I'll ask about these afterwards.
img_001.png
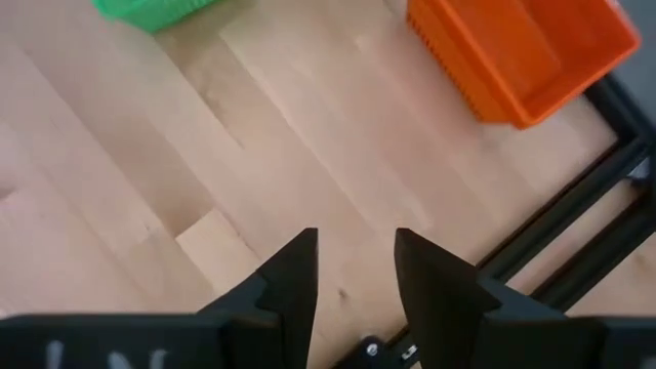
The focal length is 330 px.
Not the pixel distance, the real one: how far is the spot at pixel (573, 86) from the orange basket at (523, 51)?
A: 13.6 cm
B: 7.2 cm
B

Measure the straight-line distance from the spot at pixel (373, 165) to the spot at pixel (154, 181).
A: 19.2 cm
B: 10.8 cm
A

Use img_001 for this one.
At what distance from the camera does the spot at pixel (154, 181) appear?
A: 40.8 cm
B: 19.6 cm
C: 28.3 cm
C

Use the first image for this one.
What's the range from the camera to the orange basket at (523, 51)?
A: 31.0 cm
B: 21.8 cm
A

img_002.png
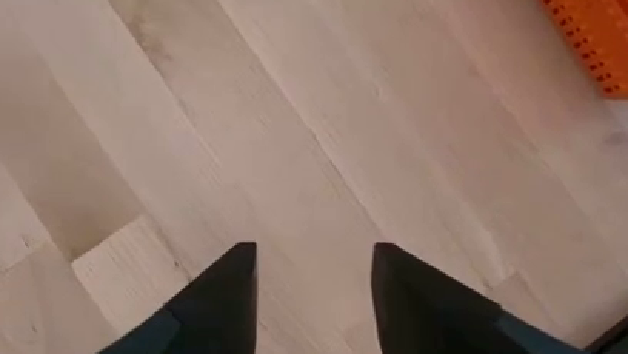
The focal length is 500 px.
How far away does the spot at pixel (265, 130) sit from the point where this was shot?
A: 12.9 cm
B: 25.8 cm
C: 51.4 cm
B

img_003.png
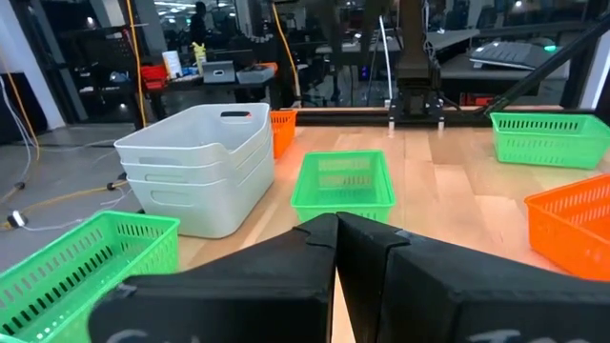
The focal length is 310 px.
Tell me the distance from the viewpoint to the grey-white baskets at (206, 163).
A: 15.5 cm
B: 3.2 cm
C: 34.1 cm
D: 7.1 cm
C

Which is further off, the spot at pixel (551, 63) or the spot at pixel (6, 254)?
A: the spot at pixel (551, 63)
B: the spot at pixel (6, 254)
B

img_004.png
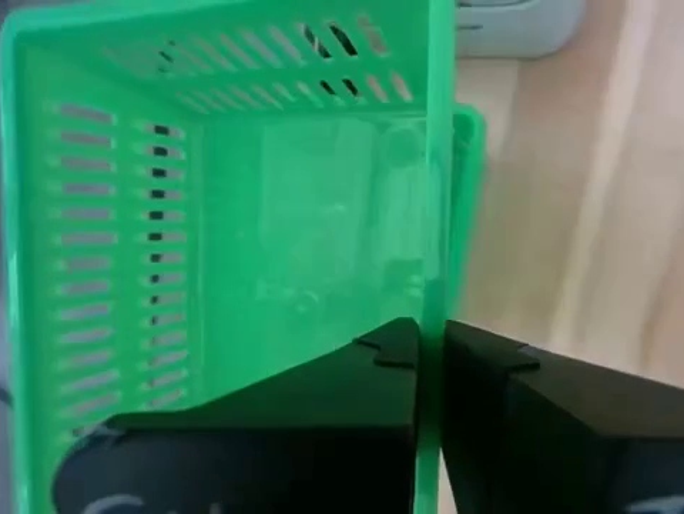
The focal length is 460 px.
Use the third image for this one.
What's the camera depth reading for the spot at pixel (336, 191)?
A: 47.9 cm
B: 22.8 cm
A

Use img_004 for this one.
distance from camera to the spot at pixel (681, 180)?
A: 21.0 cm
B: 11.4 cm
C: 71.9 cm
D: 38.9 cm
A

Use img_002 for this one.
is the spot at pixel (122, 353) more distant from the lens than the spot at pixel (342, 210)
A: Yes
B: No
B

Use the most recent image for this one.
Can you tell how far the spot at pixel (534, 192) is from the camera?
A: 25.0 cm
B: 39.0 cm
A

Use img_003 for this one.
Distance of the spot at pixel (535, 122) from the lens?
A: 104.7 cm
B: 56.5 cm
B

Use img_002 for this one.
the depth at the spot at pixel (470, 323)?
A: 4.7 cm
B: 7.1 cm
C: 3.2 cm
B

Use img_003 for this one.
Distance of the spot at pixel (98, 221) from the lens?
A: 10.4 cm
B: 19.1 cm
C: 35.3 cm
C

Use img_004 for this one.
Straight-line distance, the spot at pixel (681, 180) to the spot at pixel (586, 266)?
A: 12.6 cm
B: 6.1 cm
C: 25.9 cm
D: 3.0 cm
B

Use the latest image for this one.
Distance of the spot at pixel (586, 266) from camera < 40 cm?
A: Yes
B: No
A

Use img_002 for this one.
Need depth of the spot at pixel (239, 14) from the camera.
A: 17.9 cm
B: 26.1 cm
B

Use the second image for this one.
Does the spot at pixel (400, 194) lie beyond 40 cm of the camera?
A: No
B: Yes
A

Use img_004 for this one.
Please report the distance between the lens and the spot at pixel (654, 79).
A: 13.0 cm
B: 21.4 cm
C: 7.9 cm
B

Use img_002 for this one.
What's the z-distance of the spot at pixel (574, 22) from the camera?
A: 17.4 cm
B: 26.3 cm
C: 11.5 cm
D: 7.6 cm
B

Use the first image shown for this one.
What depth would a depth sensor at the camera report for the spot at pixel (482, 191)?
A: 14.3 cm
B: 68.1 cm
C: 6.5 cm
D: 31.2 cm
D

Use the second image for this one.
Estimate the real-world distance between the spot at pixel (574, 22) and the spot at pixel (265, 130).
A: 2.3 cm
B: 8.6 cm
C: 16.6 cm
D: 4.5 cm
C

